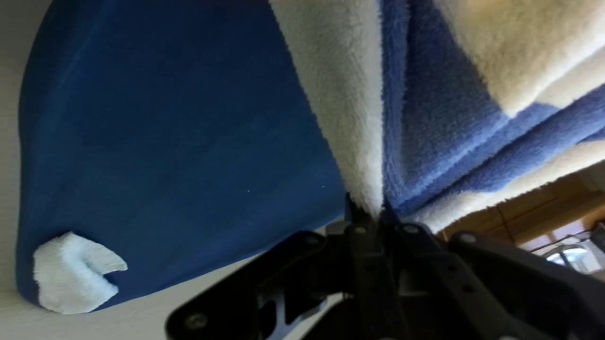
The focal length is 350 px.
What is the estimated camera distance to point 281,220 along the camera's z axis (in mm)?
448

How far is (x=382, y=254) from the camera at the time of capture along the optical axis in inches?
4.18

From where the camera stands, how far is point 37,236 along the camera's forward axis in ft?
1.519

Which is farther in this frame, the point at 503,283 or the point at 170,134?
the point at 170,134

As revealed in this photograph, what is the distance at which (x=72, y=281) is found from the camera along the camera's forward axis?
1.625ft

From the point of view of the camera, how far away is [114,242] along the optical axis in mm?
477

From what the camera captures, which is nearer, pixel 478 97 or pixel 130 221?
pixel 478 97

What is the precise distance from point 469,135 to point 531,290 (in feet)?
0.203

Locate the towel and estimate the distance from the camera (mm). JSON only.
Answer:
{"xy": [350, 118], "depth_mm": 128}

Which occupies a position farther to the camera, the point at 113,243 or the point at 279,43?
the point at 113,243

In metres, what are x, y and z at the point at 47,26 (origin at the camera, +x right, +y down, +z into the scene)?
(-0.199, -0.113, 0.269)

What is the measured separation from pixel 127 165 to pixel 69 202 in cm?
10.9

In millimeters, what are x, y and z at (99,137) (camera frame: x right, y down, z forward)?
(-201, -34, 341)

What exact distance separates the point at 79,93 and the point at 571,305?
14.02 inches

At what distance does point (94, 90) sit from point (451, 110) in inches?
11.62

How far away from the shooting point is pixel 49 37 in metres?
0.273

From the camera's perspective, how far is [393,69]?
0.135m

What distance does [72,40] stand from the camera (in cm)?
26.7
